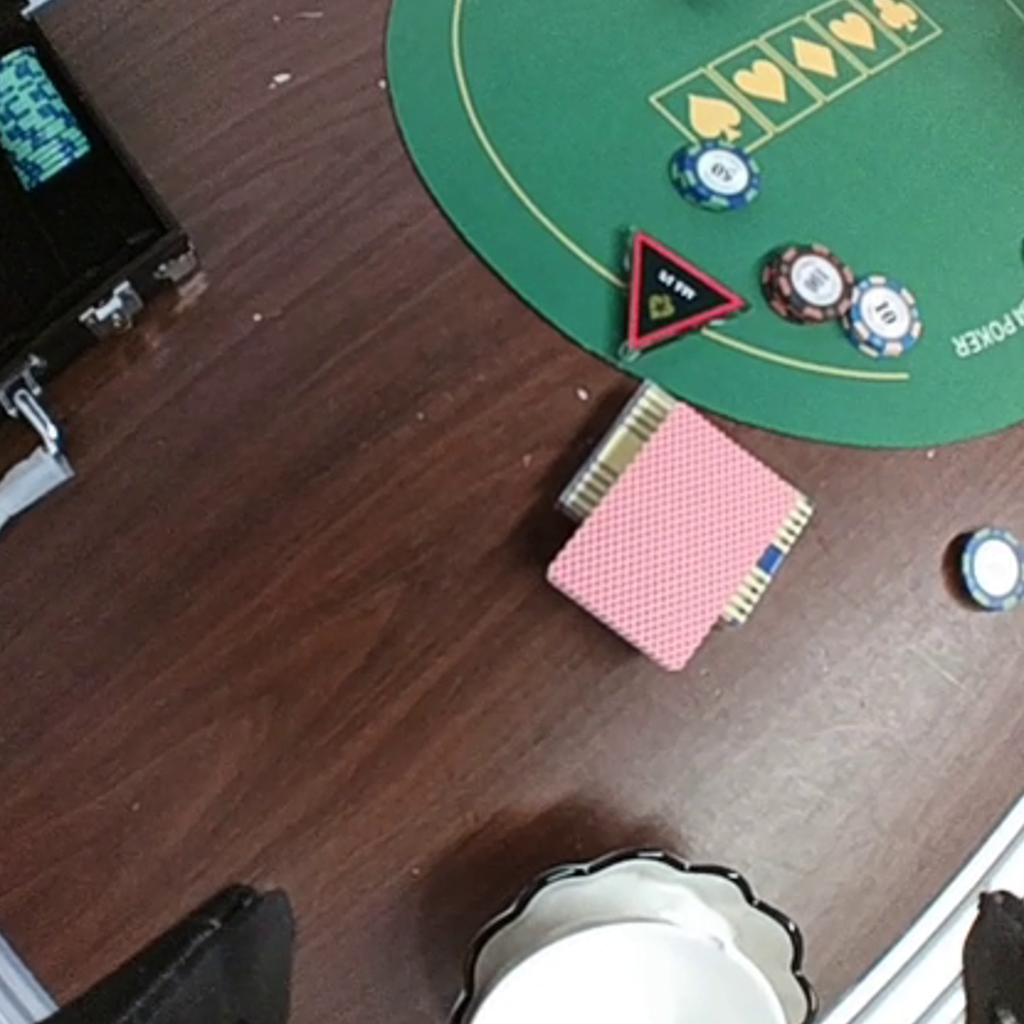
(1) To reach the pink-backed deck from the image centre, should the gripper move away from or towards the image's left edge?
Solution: Away from.
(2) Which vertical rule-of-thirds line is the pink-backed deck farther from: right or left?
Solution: Left.
